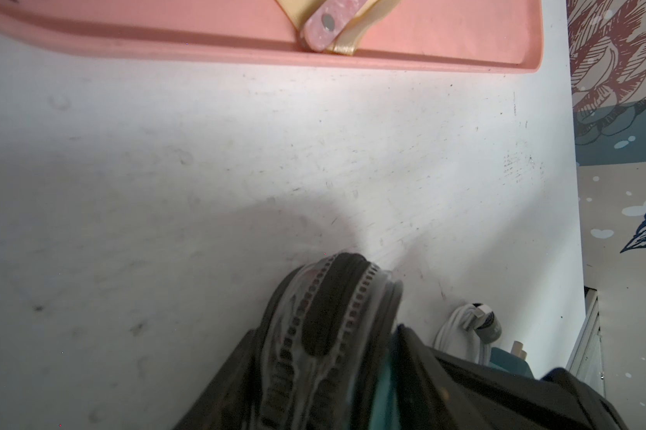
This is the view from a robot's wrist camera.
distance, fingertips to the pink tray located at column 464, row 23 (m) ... 0.210
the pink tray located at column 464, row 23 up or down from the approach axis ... up
